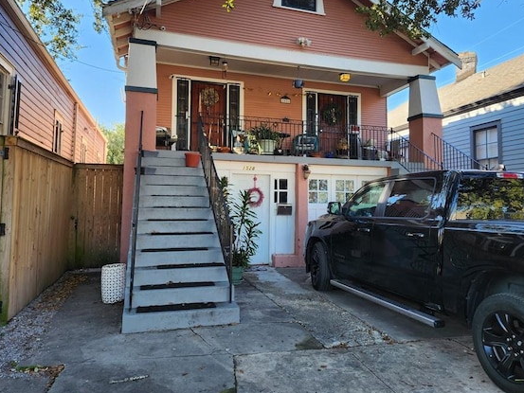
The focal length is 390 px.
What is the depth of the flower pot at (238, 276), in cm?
674.6
